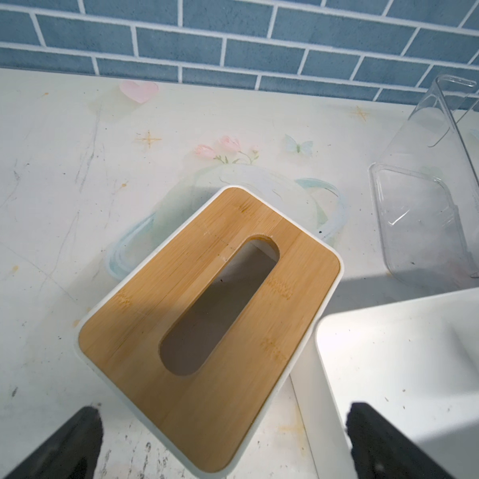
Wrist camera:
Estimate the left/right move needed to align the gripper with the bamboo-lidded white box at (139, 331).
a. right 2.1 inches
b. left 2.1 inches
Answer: b.
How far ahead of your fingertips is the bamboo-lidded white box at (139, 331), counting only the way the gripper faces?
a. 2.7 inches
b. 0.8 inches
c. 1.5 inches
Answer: a.
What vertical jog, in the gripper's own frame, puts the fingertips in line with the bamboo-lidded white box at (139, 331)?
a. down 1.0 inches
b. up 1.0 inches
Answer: a.
